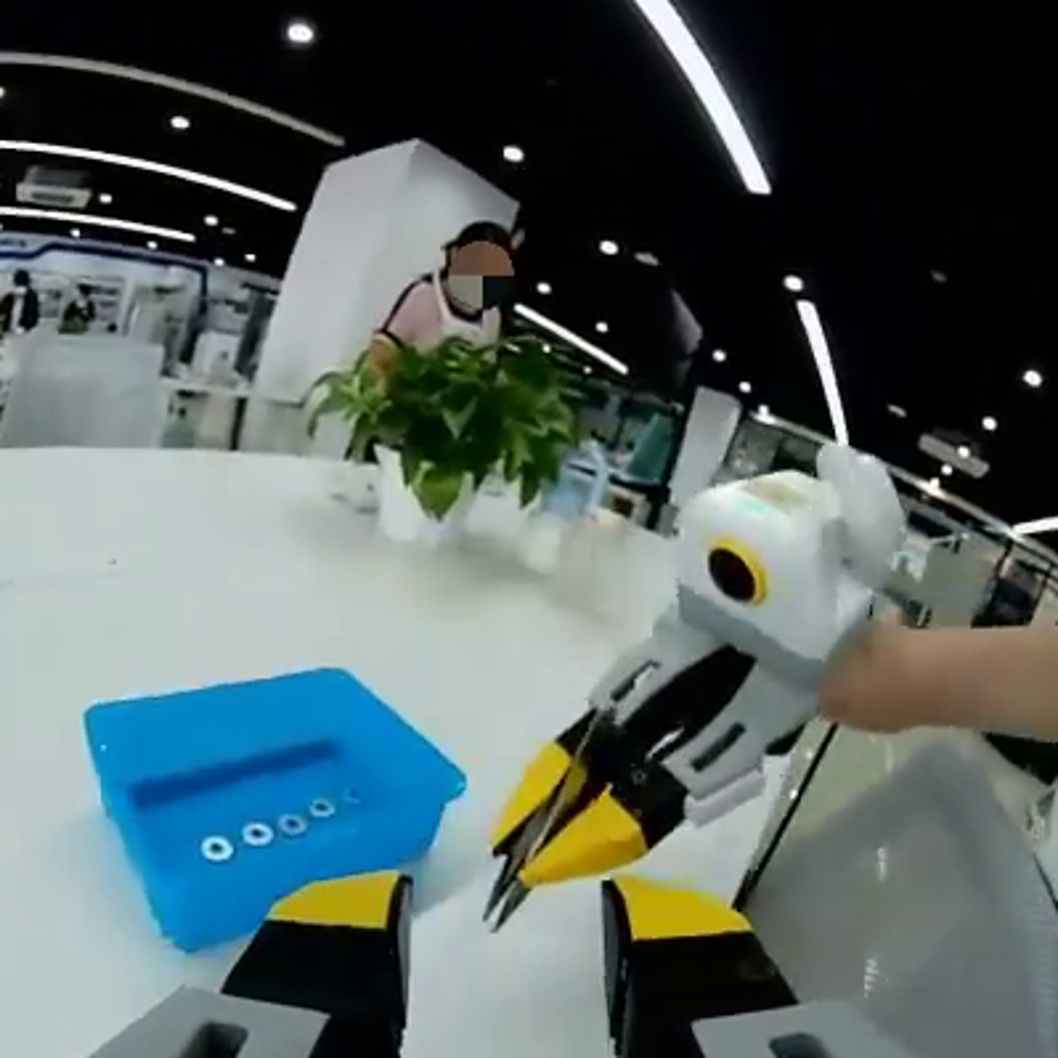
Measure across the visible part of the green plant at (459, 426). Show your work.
True size: about 32.0 cm
Edge pixels: (351, 442), (572, 410)
Apparent size = sqrt((572 - 351)^2 + (442 - 410)^2) = 223 px
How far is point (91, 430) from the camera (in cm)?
116.9
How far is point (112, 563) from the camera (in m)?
0.461
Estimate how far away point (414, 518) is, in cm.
80.7
